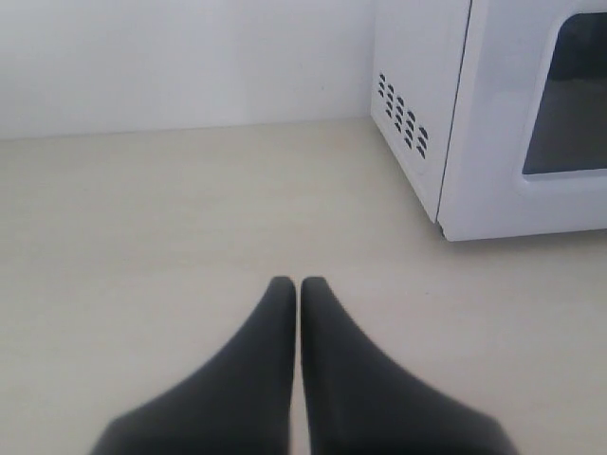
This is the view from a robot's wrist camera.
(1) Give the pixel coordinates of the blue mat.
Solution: no blue mat in view
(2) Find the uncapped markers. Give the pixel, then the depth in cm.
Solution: not visible
(3) Where in the image can you see the vented side wall?
Solution: (408, 105)
(4) How far away does the surface at (30, 193) sit from the point where this was shot, in cm? Round it.
Solution: 52
